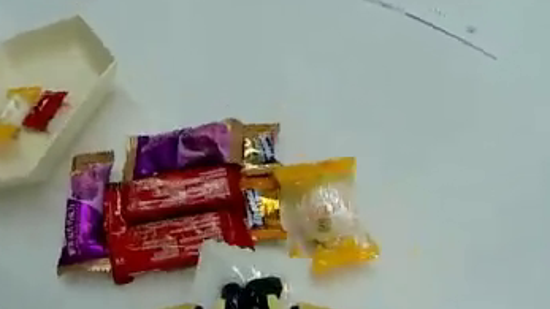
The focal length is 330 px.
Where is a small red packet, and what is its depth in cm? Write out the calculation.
Location: (200, 189)
Edge pixels: (124, 201), (240, 185)
Size in the image = √((240 - 124)² + (201 - 185)²) = 117 px
True size ≈ 7.4 cm
Depth = focal length × true size / size in the image = 330 × 7.4 / 117 = 20.9 cm
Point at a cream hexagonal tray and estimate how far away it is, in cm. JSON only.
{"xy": [59, 57], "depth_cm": 29.7}
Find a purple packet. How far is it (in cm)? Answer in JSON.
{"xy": [208, 144], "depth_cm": 21.1}
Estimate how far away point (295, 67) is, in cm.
27.7
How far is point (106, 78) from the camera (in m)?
0.239
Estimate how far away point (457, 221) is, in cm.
19.2
